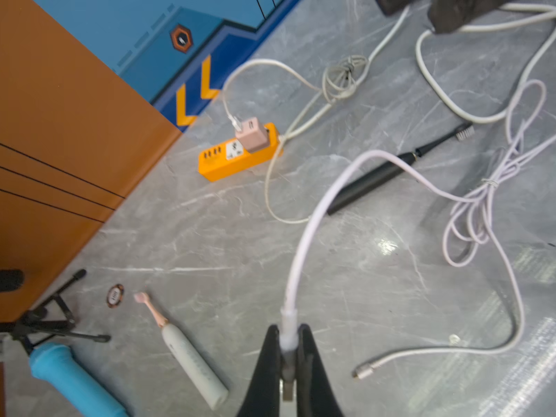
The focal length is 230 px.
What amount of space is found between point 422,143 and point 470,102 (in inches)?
3.28

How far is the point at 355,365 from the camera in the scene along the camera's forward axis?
268 mm

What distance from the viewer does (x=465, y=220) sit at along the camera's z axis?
0.879 feet

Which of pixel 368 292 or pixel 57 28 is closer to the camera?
pixel 368 292

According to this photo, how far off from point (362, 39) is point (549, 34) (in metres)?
0.261

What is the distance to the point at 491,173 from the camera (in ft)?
0.878

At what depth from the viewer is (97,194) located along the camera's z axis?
0.540m

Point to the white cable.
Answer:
(309, 231)

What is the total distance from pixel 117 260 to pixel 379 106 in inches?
22.05

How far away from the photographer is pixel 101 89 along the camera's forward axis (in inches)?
17.50

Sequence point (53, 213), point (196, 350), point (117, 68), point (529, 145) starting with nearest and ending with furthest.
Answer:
point (529, 145)
point (196, 350)
point (117, 68)
point (53, 213)

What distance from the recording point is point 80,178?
0.503 m

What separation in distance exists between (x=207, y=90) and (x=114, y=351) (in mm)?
527

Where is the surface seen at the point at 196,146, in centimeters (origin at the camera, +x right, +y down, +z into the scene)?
(-17.6, -12.7, 51.6)

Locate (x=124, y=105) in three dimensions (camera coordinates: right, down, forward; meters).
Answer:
(-0.304, -0.194, 0.481)

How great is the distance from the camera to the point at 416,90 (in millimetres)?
348

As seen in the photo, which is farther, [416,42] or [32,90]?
[32,90]

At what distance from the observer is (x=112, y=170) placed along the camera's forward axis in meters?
0.532
